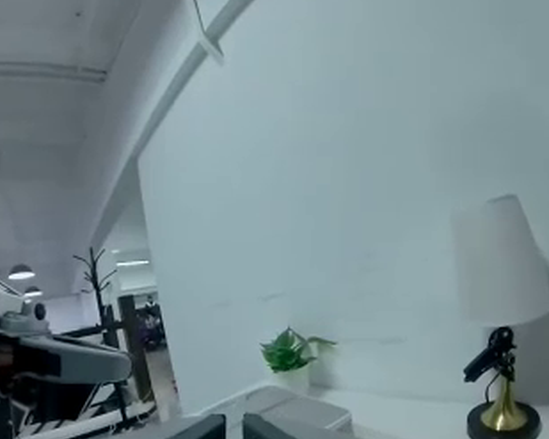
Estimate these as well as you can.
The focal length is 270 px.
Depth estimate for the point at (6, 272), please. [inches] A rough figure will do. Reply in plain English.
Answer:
The distance from the camera to the point at (6, 272) is 142 inches.
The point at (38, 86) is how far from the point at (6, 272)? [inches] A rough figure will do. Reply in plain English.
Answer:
As the crow flies, the point at (6, 272) to the point at (38, 86) is 153 inches.
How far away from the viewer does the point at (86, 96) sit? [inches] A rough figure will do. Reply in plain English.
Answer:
From the viewpoint of this photo, the point at (86, 96) is 104 inches away.
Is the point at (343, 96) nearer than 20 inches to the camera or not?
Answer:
no
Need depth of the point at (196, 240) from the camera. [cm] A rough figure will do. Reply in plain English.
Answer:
From the viewpoint of this photo, the point at (196, 240) is 120 centimetres away.
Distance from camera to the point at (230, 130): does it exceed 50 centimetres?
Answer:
yes
